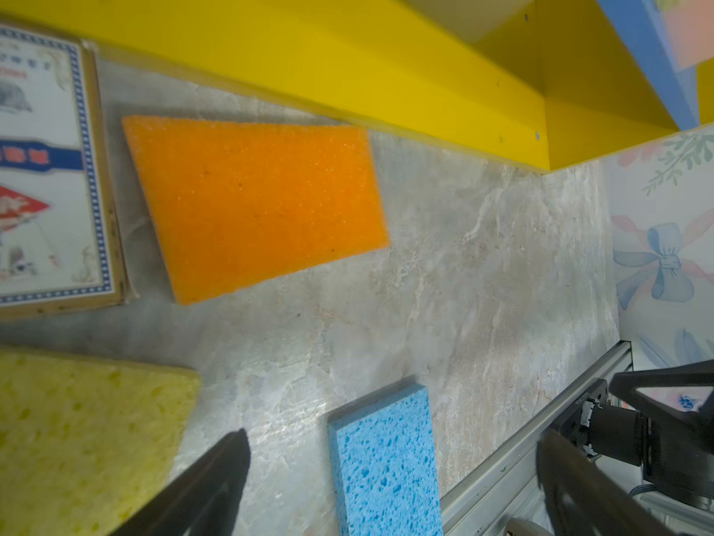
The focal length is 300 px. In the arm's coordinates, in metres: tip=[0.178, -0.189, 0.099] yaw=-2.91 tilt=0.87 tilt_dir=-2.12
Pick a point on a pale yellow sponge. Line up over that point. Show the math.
Pale yellow sponge: pixel (79, 423)
Spot straight below the gripper: (283, 391)
Offset right in the image ≈ -0.076 m
Offset up in the image ≈ 0.006 m, after correcting for the viewing angle (in raw pixels, the point is below the landing spot)
Image right, in the arm's axes = (cos(yaw), sin(yaw)) = (cos(-2.91), sin(-2.91)) = (-0.973, -0.230)
Image up, in the arm's axes = (-sin(yaw), cos(yaw)) = (0.230, -0.973)
Move = offset right × image right + offset up × image up = -0.076 × (-0.973, -0.230) + 0.006 × (0.230, -0.973) = (0.075, 0.012) m
New position = tip + move = (0.178, -0.189) + (0.075, 0.012) = (0.253, -0.177) m
Distance to move = √(0.075² + 0.012²) = 0.076 m
Lined up already (within 0.02 m)? 0.076 ≥ 0.02, so no
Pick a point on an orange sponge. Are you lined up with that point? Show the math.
Orange sponge: pixel (263, 198)
Spot straight below the gripper: (283, 391)
Offset right in the image ≈ -0.021 m
Offset up in the image ≈ 0.089 m
Image right, in the arm's axes = (cos(yaw), sin(yaw)) = (cos(-2.91), sin(-2.91)) = (-0.973, -0.230)
Image up, in the arm's axes = (-sin(yaw), cos(yaw)) = (0.230, -0.973)
Move = offset right × image right + offset up × image up = -0.021 × (-0.973, -0.230) + 0.089 × (0.230, -0.973) = (0.041, -0.082) m
New position = tip + move = (0.178, -0.189) + (0.041, -0.082) = (0.219, -0.271) m
Distance to move = √(0.041² + (-0.082)²) = 0.092 m
Lined up (within 0.02 m)? 0.092 ≥ 0.02, so no
